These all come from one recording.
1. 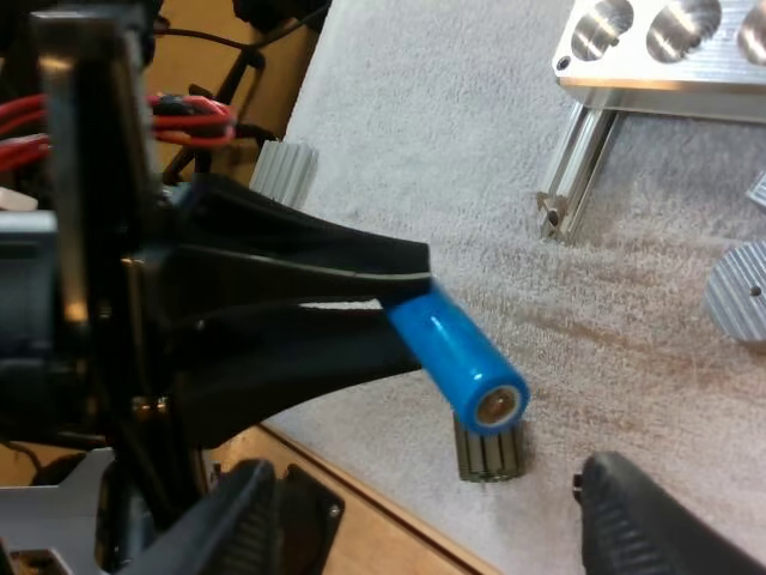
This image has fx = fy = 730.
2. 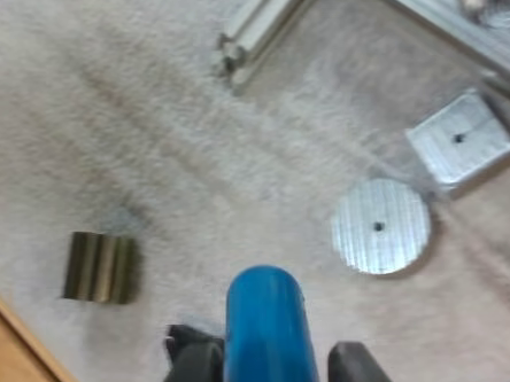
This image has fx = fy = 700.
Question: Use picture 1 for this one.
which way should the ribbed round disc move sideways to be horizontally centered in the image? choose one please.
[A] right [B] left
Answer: B

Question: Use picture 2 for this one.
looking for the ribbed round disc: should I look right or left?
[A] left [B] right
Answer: B

